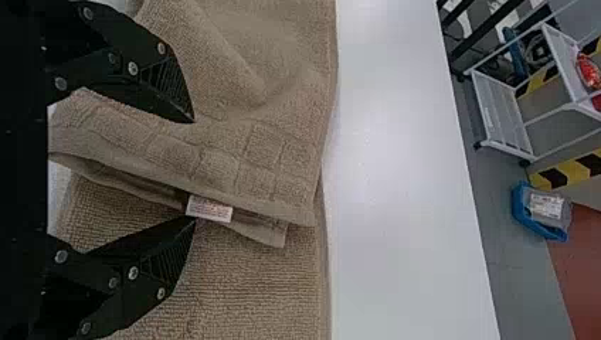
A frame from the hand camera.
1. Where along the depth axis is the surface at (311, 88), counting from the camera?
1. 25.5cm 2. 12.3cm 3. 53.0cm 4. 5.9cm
1
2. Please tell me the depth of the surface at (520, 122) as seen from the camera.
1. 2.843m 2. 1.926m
2
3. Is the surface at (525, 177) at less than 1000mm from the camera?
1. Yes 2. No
2
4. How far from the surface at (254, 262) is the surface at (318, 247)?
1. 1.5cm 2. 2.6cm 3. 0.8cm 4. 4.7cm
4
